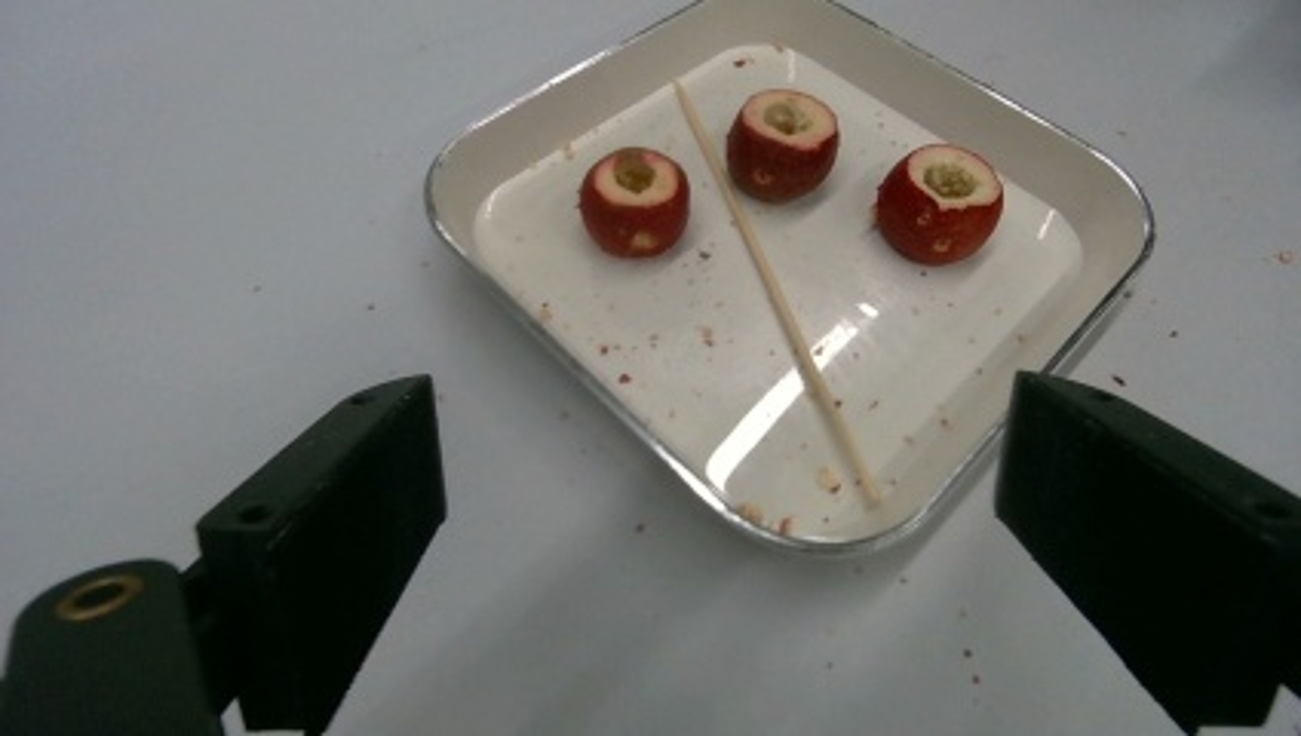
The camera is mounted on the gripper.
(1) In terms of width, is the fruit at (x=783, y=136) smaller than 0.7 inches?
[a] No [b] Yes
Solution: [a] No
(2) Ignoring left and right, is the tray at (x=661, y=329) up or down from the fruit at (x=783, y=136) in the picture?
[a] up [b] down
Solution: [b] down
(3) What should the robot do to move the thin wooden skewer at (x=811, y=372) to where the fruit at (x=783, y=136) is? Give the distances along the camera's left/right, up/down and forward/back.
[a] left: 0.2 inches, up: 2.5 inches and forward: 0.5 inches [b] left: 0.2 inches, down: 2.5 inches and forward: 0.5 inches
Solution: [a] left: 0.2 inches, up: 2.5 inches and forward: 0.5 inches
